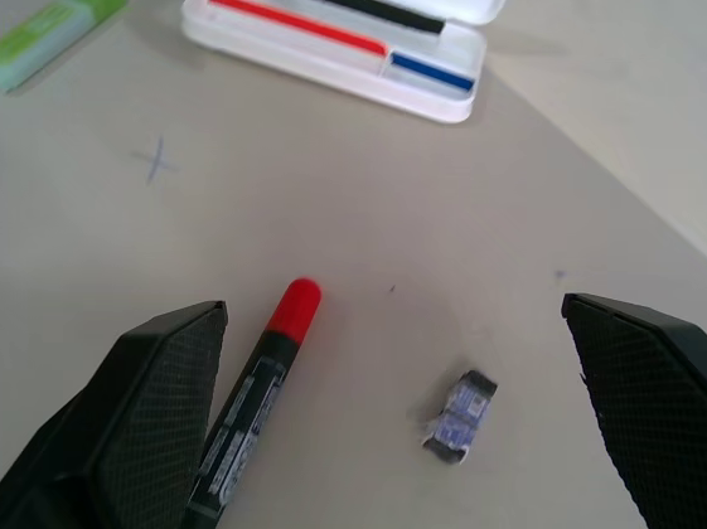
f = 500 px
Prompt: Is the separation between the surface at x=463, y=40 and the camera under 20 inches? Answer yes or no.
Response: yes

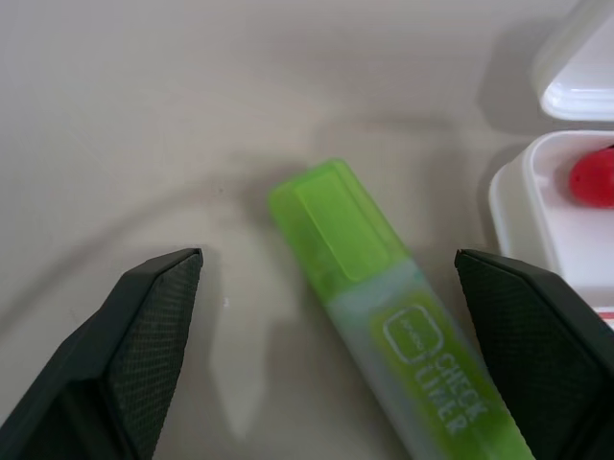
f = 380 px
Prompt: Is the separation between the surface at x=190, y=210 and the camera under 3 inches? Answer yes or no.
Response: no

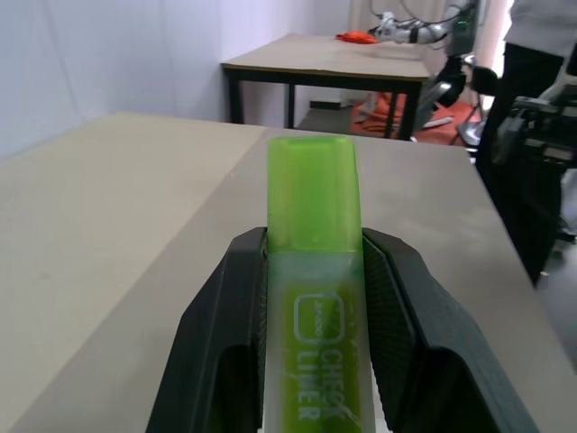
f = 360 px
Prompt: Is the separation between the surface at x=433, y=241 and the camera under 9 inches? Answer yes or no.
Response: no

